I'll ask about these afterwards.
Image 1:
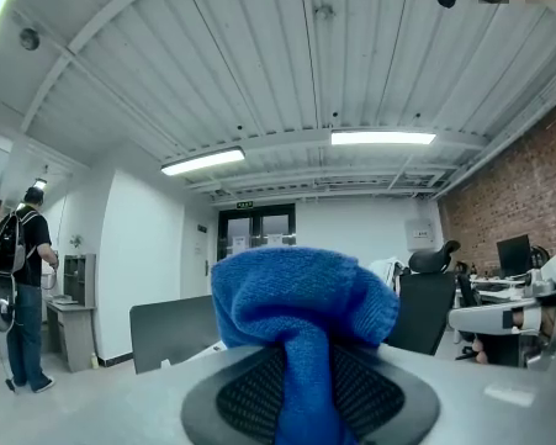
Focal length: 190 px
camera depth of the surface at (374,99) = 5.8 ft
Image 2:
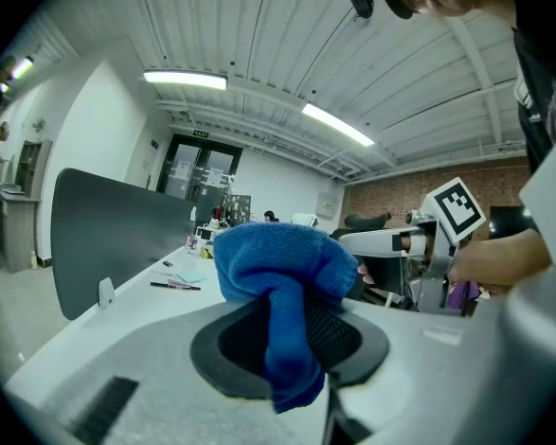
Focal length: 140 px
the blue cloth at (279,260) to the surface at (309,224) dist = 6.2 ft
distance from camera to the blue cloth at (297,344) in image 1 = 0.3 ft
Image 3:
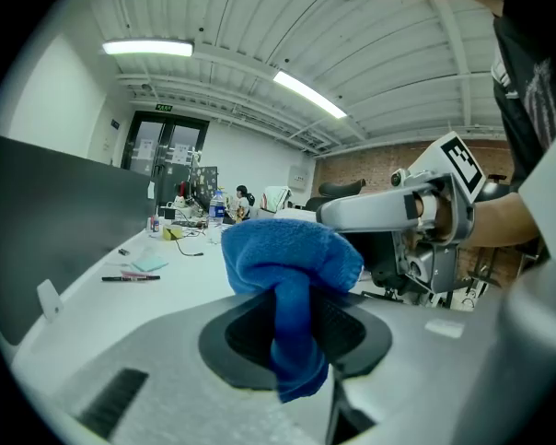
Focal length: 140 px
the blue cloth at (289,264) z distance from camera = 0.3 ft
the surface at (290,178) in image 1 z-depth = 10.7 ft
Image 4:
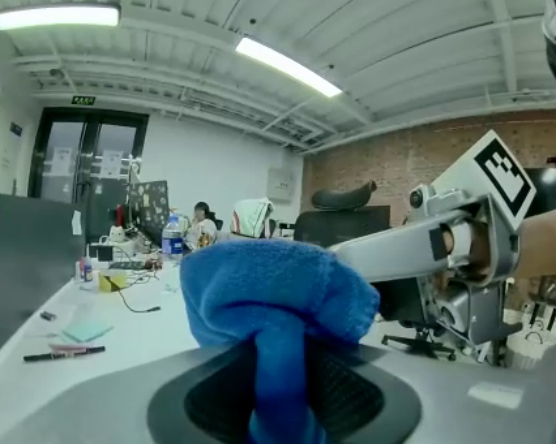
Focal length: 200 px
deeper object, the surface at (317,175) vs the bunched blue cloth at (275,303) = the surface at (317,175)
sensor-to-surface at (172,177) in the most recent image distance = 10.2 ft
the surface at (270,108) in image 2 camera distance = 7.0 ft
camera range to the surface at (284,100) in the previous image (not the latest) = 6.9 ft
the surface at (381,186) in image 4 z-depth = 9.0 ft
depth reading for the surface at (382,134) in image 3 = 7.5 ft
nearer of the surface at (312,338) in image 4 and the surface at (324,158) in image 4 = the surface at (312,338) in image 4
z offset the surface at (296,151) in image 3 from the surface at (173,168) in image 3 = 3.8 ft
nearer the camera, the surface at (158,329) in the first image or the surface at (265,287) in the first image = the surface at (265,287) in the first image
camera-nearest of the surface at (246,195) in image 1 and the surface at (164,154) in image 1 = the surface at (164,154) in image 1
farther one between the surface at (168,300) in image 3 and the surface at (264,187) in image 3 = the surface at (264,187) in image 3
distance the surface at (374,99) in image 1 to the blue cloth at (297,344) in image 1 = 8.1 ft
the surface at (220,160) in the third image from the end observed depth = 11.1 ft
